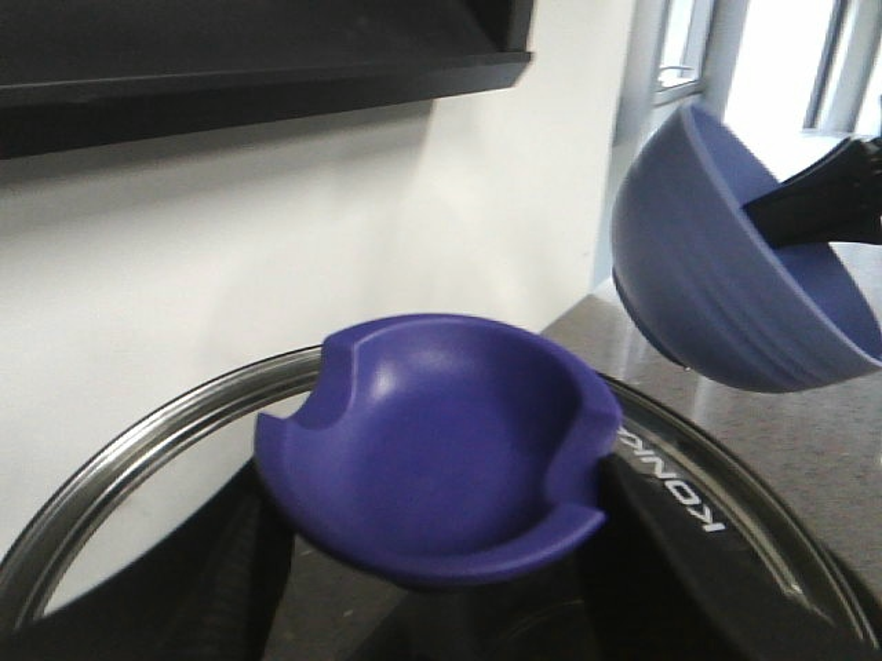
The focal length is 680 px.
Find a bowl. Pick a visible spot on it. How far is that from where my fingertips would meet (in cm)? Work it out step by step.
Where the fingertips would meet: at (439, 496), depth ≈ 11.6 cm
Bowl: at (731, 276), depth ≈ 27.3 cm
Forward = object depth − fingertip depth = 27.3 − 11.6 = 15.7 cm
Right of the fingertips ≈ 11.6 cm
Down from the fingertips ≈ -4.4 cm
Total distance = √(forward² + right² + down²) = √(15.7² + 11.6² + (-4.4)²) = 20.0 cm
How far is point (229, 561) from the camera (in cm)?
8.0
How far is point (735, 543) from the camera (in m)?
0.14
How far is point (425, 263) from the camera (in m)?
0.55
